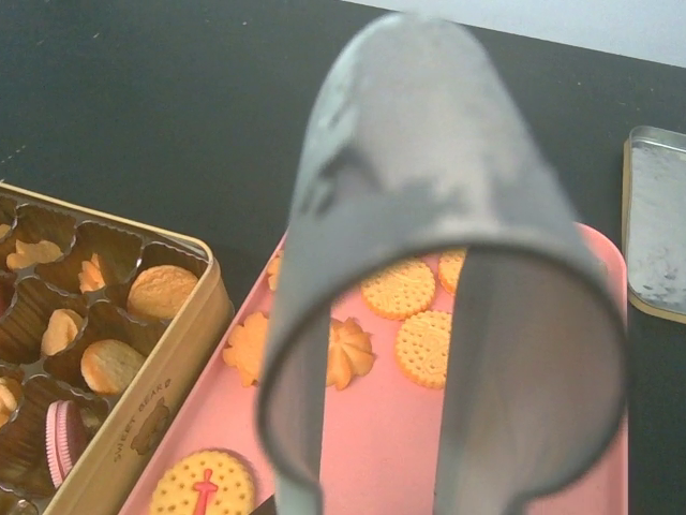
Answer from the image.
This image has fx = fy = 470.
Measured from the camera, the surface at (135, 251) is 10.5in away.
Measured from the camera, the surface at (20, 352) is 9.7in away.
Measured from the camera, the surface at (150, 396) is 8.8in away.
Measured from the camera, the surface at (254, 199) is 13.9in away.
Measured from the camera, the surface at (629, 49) is 20.0in away.
Measured from the camera, the surface at (188, 428) is 9.6in away.
Seen from the camera, the surface at (117, 120) lies at a depth of 16.3in.
